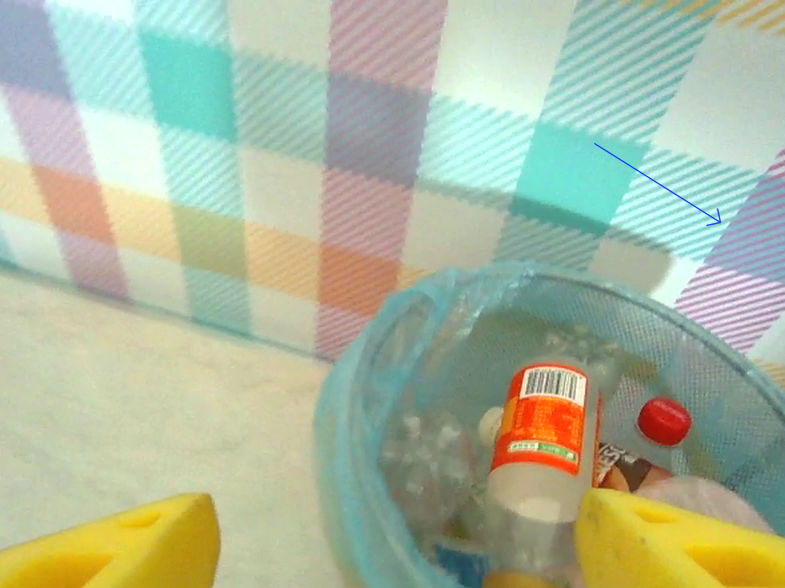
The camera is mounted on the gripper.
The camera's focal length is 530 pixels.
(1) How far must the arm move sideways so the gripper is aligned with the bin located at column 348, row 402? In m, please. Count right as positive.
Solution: -0.022
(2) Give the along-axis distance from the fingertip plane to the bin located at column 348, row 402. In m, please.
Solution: 0.152
